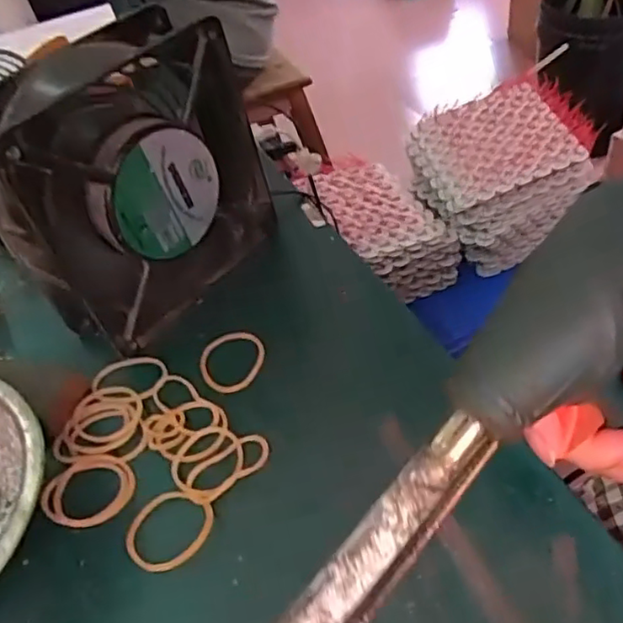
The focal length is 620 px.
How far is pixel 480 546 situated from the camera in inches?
8.77

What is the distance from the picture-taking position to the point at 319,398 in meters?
0.286

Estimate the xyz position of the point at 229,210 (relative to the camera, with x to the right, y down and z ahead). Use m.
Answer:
(-0.041, -0.052, 0.344)

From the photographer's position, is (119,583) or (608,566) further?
(119,583)

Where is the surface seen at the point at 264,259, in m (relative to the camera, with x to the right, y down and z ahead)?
(-0.024, -0.029, 0.365)

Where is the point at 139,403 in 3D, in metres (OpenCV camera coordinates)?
(-0.077, 0.043, 0.301)

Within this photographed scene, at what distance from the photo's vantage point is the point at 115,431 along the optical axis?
0.292 metres

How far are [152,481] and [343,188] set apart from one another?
809 millimetres

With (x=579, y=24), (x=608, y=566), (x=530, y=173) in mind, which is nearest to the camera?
(x=608, y=566)

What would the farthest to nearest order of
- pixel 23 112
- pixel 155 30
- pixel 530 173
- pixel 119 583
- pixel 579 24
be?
1. pixel 579 24
2. pixel 530 173
3. pixel 155 30
4. pixel 23 112
5. pixel 119 583

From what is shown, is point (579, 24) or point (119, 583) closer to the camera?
point (119, 583)

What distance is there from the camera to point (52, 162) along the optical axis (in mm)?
266

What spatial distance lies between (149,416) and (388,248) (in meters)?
0.674

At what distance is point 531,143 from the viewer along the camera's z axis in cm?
95.2

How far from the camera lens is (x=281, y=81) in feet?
3.820

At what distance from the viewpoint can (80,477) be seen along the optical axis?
11.00 inches

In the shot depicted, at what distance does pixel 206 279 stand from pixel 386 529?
0.219m

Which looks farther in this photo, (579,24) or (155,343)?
(579,24)

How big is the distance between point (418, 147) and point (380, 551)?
0.951 m

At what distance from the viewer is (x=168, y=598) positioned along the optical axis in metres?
0.233

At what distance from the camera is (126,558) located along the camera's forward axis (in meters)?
0.248

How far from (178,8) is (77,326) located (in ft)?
2.625

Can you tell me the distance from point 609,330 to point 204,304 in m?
0.225
